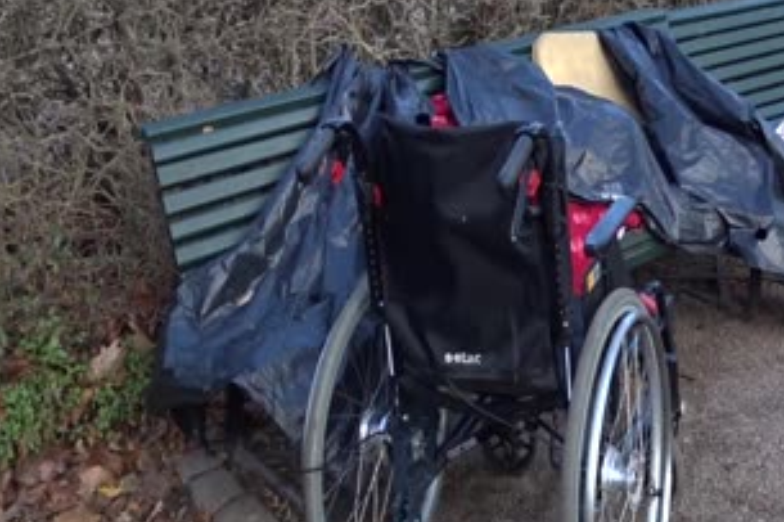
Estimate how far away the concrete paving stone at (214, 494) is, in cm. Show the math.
Edge pixels: (193, 502), (233, 475)
Physical size ≈ 12.9 cm
Size in pixels = √((233 − 193)² + (502 − 475)²) = 48 px
Focal length ≈ 1190 px
Depth = focal length × physical size ÷ size in pixels = 1190 × 12.9 ÷ 48 = 319.8 cm
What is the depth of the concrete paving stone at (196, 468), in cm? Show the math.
Edge pixels: (179, 476), (221, 459)
Physical size ≈ 12.5 cm
Size in pixels = √((221 − 179)² + (476 − 459)²) = 45 px
Depth = focal length × physical size ÷ size in pixels = 1190 × 12.5 ÷ 45 = 330.6 cm
